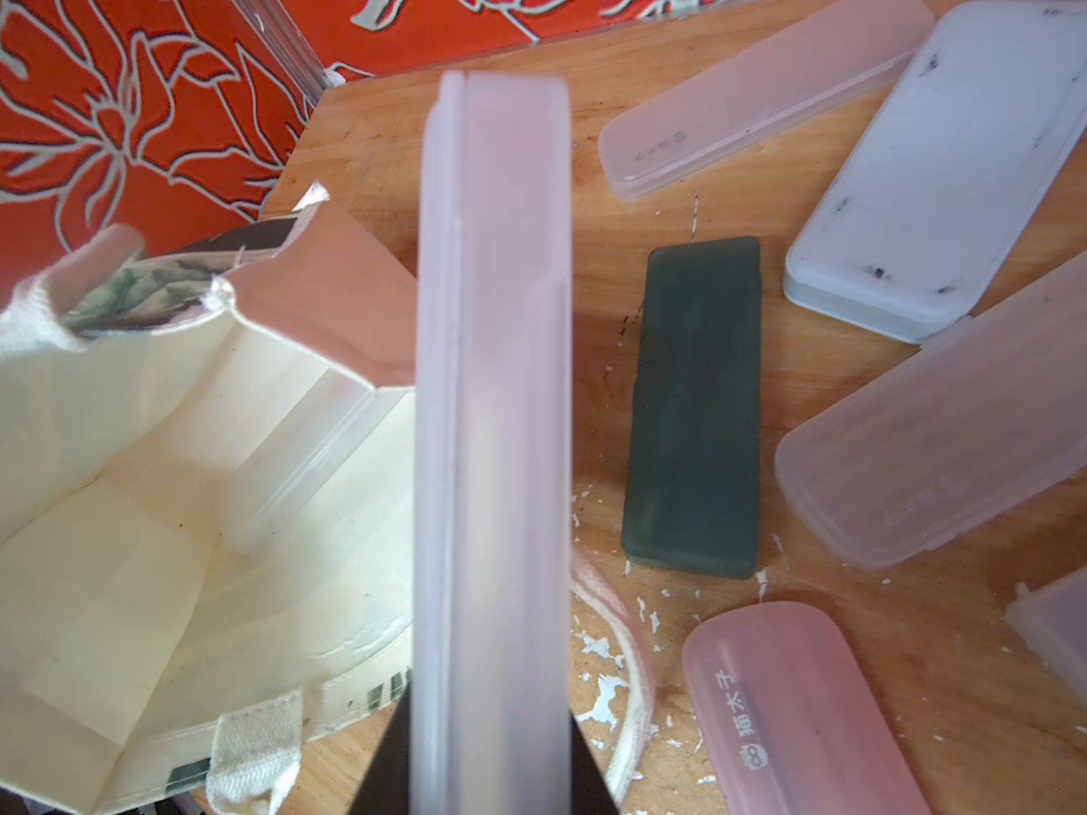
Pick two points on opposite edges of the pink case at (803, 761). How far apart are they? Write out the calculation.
True span ≈ 7.7 cm
Edge pixels: (727, 802), (883, 719)
Apparent span = √((883 - 727)² + (802 - 719)²) = 177 px
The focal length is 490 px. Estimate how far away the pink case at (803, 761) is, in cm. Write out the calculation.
Depth = focal length × true span / apparent span = 490 × 7.7 / 177 = 21.3 cm
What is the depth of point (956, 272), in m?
0.25
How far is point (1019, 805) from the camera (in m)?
0.20
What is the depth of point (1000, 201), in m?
0.25
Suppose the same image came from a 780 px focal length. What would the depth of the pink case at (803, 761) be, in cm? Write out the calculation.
Depth = focal length × true span / apparent span = 780 × 7.7 / 177 = 33.9 cm
